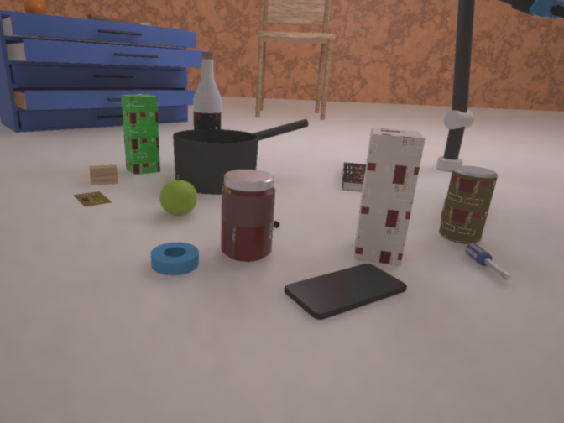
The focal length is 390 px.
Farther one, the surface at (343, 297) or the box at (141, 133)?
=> box at (141, 133)
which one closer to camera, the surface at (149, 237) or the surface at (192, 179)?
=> surface at (149, 237)
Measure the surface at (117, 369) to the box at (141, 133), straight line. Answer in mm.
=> 714
